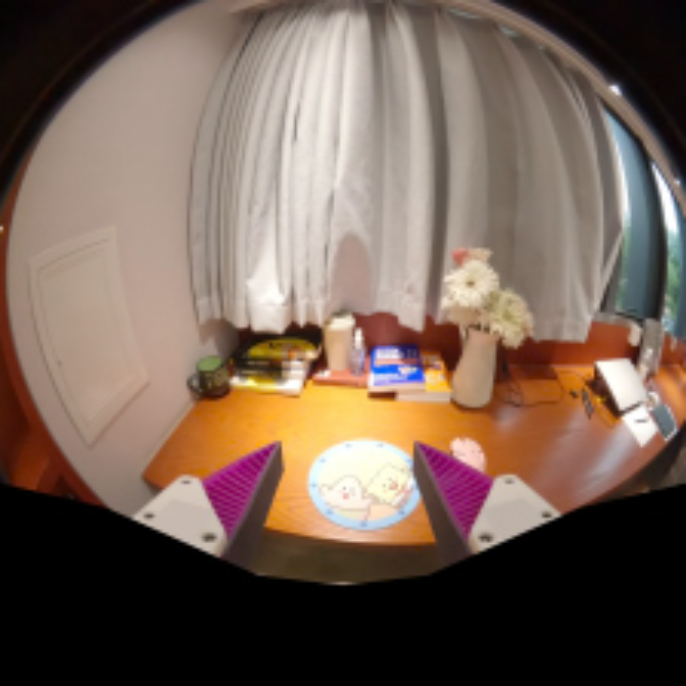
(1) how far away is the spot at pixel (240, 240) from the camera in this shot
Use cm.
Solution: Around 56.1 centimeters.
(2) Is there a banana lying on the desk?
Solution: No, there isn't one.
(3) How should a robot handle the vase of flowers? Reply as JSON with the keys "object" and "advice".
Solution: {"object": "vase of flowers", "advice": "Grip the body of the vase gently, keep it upright, move it slowly and avoid crushing the flowers."}
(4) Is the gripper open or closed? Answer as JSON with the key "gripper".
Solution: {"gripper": "open"}
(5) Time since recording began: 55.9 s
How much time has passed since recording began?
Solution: 55.9 s
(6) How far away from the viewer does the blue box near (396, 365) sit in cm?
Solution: Its depth is about 73.3 centimeters.
